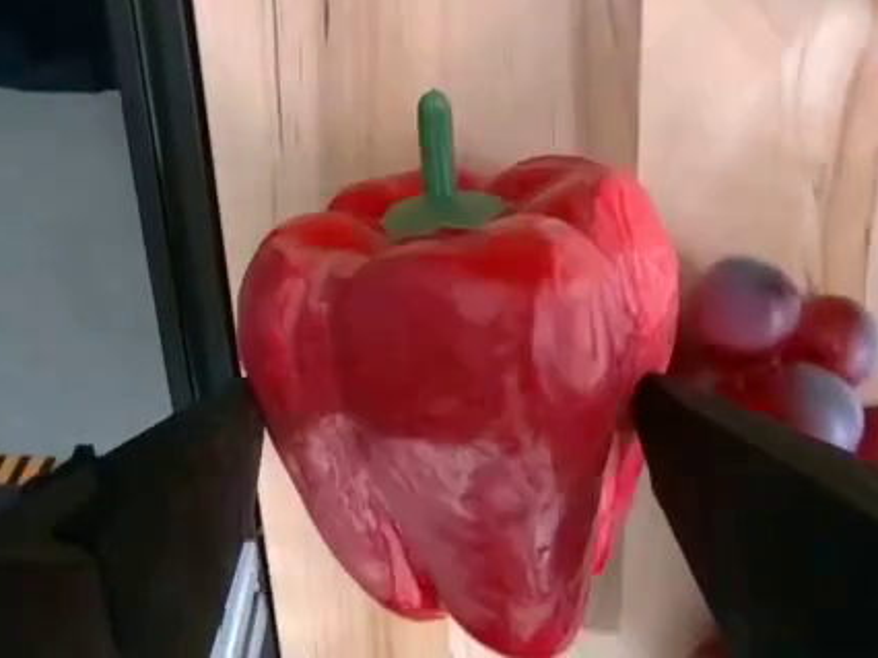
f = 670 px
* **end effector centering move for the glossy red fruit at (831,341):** 0.069m right, 0.003m up
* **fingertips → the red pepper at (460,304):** 0.030m
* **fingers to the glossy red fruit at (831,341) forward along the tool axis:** 0.015m
